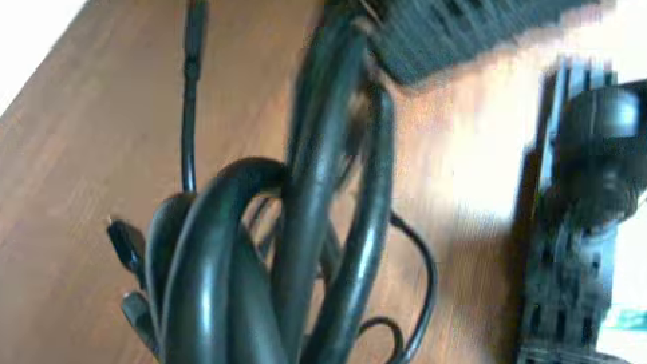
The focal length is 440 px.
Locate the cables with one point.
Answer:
[253, 296]

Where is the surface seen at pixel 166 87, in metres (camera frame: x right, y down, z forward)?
(-0.229, -0.138, 0.622)

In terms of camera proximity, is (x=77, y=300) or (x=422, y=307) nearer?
(x=422, y=307)

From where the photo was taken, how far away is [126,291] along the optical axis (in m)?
0.470

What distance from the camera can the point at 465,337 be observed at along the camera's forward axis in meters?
0.419

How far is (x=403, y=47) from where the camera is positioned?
11.1 cm

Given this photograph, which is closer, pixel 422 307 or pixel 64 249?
pixel 422 307

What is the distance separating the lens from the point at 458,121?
0.544 meters

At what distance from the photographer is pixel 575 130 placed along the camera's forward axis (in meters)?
0.357

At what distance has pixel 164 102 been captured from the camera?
60.8 centimetres

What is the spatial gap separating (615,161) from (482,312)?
0.178 meters

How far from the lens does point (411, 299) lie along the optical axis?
441 mm

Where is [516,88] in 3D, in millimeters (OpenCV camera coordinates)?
(234, -113, 561)

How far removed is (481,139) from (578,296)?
0.657 ft

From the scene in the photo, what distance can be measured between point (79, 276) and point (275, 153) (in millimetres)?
278

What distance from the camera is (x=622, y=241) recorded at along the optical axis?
17.84 inches

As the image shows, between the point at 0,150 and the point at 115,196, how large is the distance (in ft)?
0.740

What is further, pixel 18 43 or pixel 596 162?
pixel 18 43
